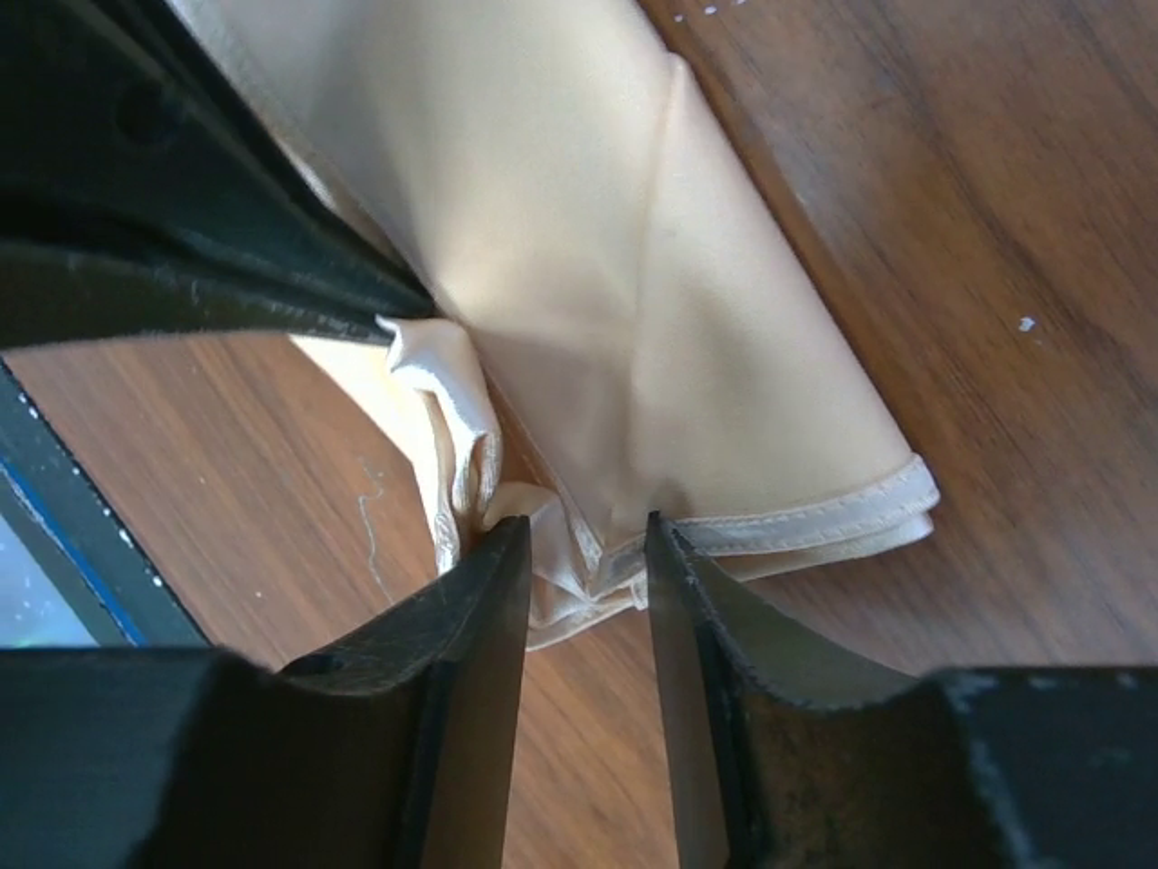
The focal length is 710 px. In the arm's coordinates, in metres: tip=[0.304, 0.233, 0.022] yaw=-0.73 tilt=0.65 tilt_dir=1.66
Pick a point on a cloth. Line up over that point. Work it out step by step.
Cloth: at (637, 353)
Where the gripper would land: (593, 524)
Error right in the image ≈ 0.008 m
Error up in the image ≈ 0.039 m
Image right, in the arm's axes = (cos(yaw), sin(yaw)) = (cos(-0.73), sin(-0.73)) = (0.745, -0.667)
Image up, in the arm's axes = (-sin(yaw), cos(yaw)) = (0.667, 0.745)
Move = error right * image right + error up * image up = 0.008 * (0.745, -0.667) + 0.039 * (0.667, 0.745) = (0.032, 0.024) m
Goal = tip + move = (0.304, 0.233) + (0.032, 0.024) = (0.336, 0.257) m
Distance to move = sqrt(0.032^2 + 0.024^2) = 0.040 m
Already lined up (within 0.02 m)? 0.040 >= 0.02, so no
